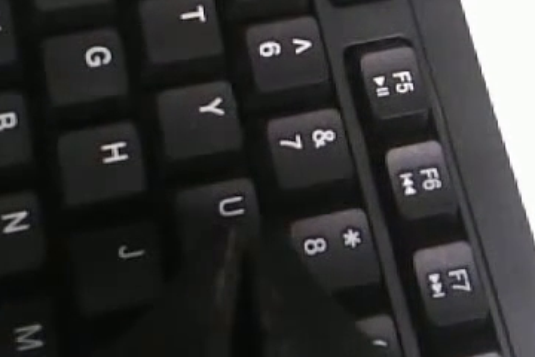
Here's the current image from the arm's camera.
gripper has to go right for the keyboard located at (122, 20)? (yes/no)
Answer:
No
How far forward along the gripper's axis does the keyboard located at (122, 20) sit relative to the gripper's fingertips? Tell me briefly.
Answer:
Close to 3.9 cm.
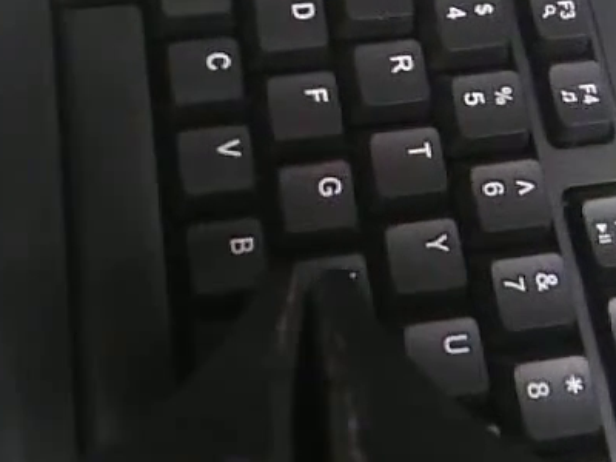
How far forward along the gripper's axis does the keyboard located at (318, 43) sit relative to the gripper's fingertips? Tell me briefly.
Answer:
Close to 5.5 cm.
